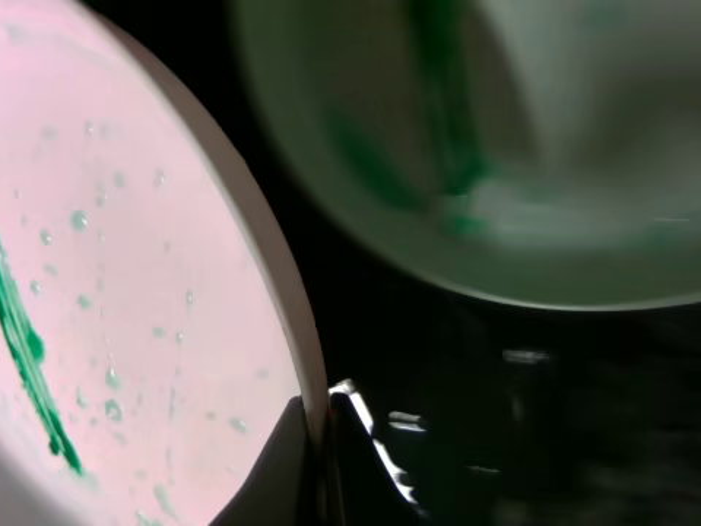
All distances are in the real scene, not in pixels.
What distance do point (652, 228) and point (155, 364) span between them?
148 millimetres

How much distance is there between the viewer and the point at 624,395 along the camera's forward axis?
0.156 metres

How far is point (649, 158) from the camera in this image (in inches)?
5.51

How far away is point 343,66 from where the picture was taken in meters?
0.158

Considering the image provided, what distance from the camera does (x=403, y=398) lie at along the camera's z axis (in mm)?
177

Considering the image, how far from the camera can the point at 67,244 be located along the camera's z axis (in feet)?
0.421

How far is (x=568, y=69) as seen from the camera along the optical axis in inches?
5.44

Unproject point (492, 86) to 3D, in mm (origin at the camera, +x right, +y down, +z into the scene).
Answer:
(42, -53, 146)

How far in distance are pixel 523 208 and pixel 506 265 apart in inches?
0.73

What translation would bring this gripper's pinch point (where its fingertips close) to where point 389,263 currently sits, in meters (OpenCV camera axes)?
(0.021, -0.034, 0.072)

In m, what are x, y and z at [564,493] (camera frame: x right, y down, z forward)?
(0.072, 0.078, 0.167)

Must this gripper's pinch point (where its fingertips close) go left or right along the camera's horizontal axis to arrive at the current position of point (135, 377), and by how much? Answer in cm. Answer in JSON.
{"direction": "left", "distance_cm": 5.5}

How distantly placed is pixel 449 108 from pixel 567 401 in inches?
4.04

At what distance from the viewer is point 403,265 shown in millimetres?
162

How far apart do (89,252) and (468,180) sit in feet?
0.381

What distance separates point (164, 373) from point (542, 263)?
4.67 inches

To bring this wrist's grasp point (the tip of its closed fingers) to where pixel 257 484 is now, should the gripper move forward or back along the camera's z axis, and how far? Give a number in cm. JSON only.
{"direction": "back", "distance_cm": 3.4}

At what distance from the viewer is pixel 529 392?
0.164 meters

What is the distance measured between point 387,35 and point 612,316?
0.112m

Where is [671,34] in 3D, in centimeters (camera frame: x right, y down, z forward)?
(8.3, -5.9, 12.9)

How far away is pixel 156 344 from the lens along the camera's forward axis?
128 mm

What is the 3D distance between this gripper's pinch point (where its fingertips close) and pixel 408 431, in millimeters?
94
